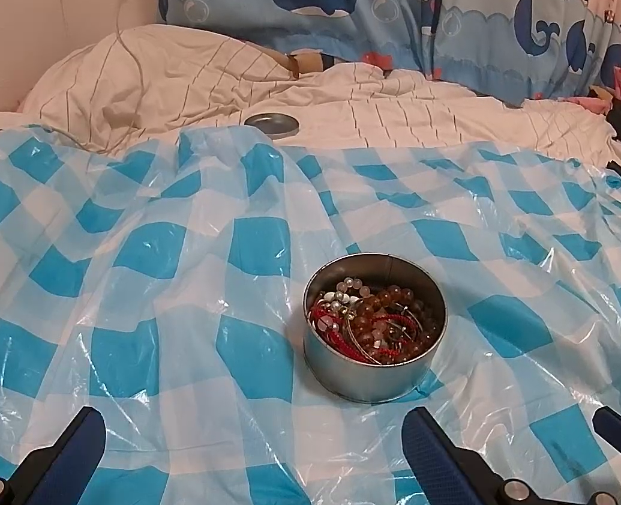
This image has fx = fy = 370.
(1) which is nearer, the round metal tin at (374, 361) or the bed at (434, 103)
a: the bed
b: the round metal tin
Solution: b: the round metal tin
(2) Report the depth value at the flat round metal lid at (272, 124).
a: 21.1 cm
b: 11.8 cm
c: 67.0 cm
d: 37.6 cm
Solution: c: 67.0 cm
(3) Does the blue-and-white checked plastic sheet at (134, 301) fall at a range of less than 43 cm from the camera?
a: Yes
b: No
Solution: a: Yes
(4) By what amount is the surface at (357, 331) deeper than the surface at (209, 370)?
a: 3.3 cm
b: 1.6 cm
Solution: a: 3.3 cm
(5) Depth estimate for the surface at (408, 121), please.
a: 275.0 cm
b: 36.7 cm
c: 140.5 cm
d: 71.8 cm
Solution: d: 71.8 cm
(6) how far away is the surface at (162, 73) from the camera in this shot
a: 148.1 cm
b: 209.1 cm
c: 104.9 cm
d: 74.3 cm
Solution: d: 74.3 cm
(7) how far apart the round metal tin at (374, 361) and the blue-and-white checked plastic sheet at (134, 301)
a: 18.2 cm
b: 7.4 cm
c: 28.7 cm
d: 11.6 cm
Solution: a: 18.2 cm
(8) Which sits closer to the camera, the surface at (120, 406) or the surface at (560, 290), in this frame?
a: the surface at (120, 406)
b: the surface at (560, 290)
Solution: a: the surface at (120, 406)
